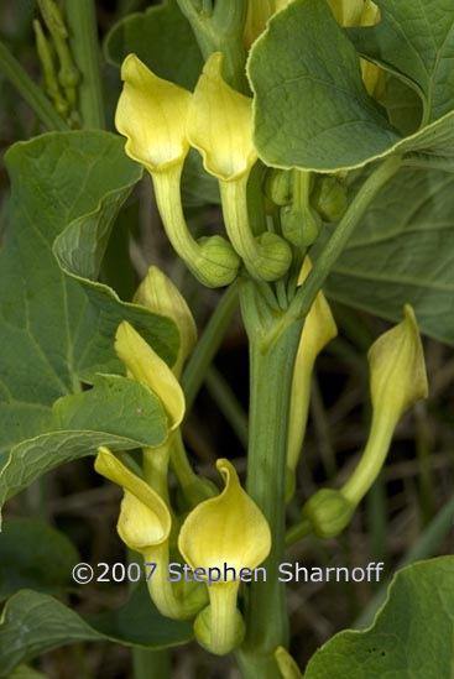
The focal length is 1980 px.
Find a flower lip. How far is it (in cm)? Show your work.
Pixel: (222, 124)
Opposite edges: (209, 57), (231, 179)
Size in the image = √((231 − 209)² + (179 − 57)²) = 124 px
True size ≈ 1.3 cm
Distance from the camera = focal length × true size ÷ size in the image = 1980 × 1.3 ÷ 124 = 20.8 cm
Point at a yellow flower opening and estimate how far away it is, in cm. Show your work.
Pixel: (389, 396)
Opposite edges: (356, 502), (411, 307)
Size in the image = √((411 − 356)² + (502 − 307)²) = 203 px
True size ≈ 2.4 cm
Distance from the camera = focal length × true size ÷ size in the image = 1980 × 2.4 ÷ 203 = 23.4 cm
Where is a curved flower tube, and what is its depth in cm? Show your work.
Pixel: (302, 374)
Opposite edges: (287, 500), (307, 257)
Size in the image = √((307 − 287)² + (500 − 257)²) = 244 px
True size ≈ 3.0 cm
Distance from the camera = focal length × true size ÷ size in the image = 1980 × 3.0 ÷ 244 = 24.3 cm
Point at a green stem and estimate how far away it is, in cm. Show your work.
Pixel: (339, 240)
Opposite edges: (271, 338), (392, 156)
Size in the image = √((392 − 271)² + (338 − 156)²) = 219 px
True size ≈ 2.4 cm
Distance from the camera = focal length × true size ÷ size in the image = 1980 × 2.4 ÷ 219 = 21.7 cm
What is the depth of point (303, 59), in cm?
20.0
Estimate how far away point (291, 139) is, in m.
0.20
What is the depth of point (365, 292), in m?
0.29
